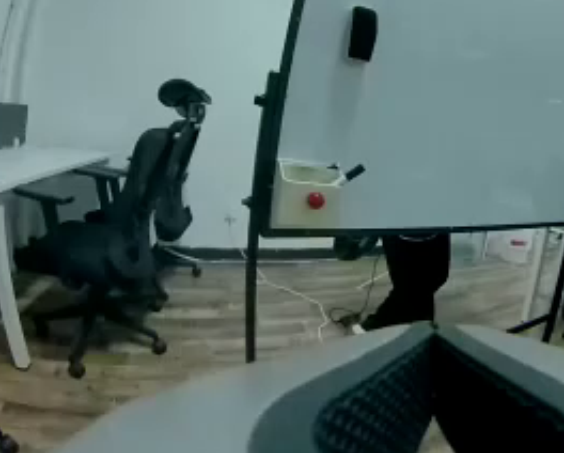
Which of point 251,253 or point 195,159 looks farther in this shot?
point 195,159

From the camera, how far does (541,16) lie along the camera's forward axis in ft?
2.12

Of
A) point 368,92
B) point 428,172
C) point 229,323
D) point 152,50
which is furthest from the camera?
point 152,50

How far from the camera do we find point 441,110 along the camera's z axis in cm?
69.0

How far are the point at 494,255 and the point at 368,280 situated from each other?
1.45 meters

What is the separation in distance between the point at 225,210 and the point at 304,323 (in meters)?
1.07

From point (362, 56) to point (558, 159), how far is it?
2.761 ft

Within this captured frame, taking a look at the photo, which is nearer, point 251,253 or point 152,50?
point 251,253

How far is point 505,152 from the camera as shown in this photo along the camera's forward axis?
0.76 metres

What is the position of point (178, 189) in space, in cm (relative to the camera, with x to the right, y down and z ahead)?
(-64.8, -21.8, 214.7)

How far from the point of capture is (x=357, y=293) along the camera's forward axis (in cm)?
225.8

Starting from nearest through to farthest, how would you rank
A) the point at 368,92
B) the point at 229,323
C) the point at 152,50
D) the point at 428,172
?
the point at 368,92 < the point at 428,172 < the point at 229,323 < the point at 152,50

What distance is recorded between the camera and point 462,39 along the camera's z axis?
2.096 ft

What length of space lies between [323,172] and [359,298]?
1.72m

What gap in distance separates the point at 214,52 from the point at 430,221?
2.03m

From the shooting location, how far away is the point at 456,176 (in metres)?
0.76

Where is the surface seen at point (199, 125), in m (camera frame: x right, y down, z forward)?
(-0.540, -0.614, 2.103)

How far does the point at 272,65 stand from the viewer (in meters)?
2.26

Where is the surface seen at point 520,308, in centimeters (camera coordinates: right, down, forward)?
(156.1, 65.6, 181.9)

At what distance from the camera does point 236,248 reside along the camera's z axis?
265.6 centimetres

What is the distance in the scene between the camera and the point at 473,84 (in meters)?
0.68

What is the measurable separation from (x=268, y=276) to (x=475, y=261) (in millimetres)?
1852

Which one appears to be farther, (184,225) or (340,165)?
(184,225)
